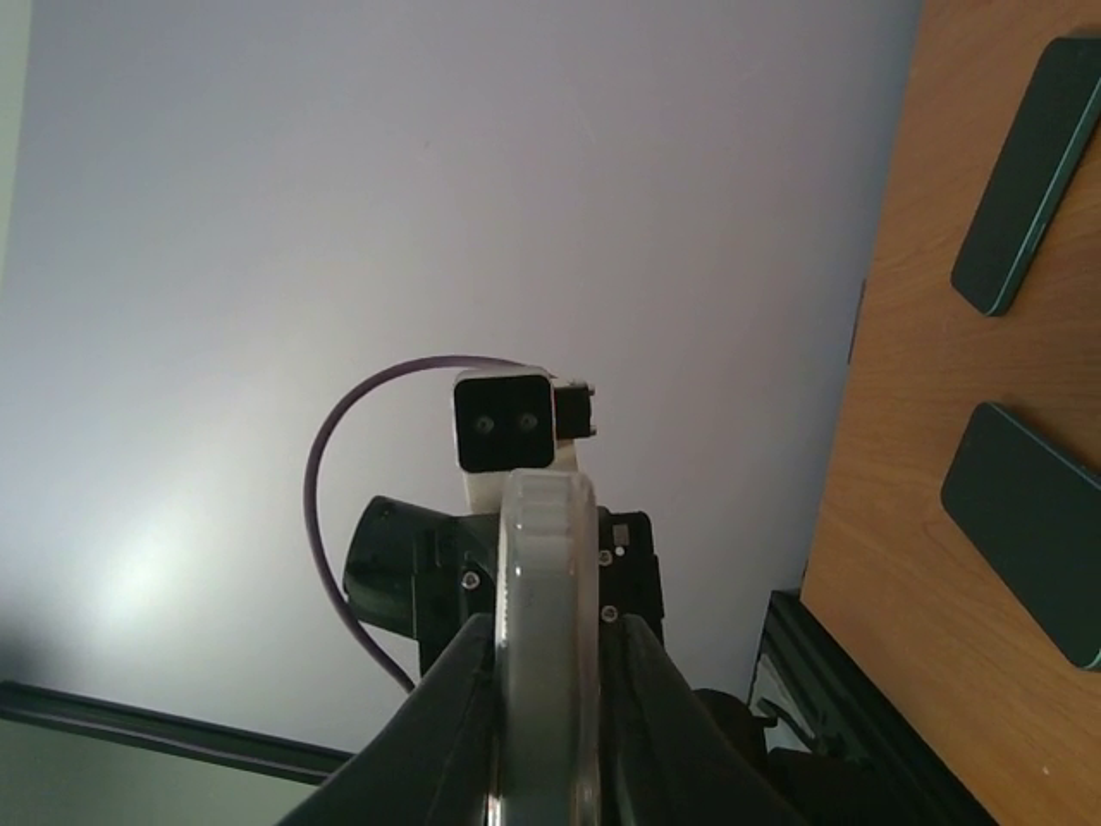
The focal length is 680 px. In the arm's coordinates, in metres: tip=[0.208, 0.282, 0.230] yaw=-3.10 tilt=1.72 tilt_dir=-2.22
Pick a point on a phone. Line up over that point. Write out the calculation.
Phone: at (1057, 116)
Where the gripper would land: right of the picture
Error right in the picture ≈ 0.295 m (measured parallel to the ground, though from here the point appears left of the landing spot)
Error up in the picture ≈ 0.220 m
Picture right, in the arm's axes = (cos(yaw), sin(yaw)) = (cos(-3.10), sin(-3.10)) = (-0.999, -0.042)
Picture up, in the arm's axes = (-sin(yaw), cos(yaw)) = (0.042, -0.999)
Move = error right × picture right + error up × picture up = 0.295 × (-0.999, -0.042) + 0.220 × (0.042, -0.999) = (-0.285, -0.232) m
Goal = tip + move = (0.208, 0.282) + (-0.285, -0.232) = (-0.077, 0.050) m
Length of the move = √((-0.285)² + (-0.232)²) = 0.367 m
Already lined up (within 0.02 m)? 0.367 ≥ 0.02, so no
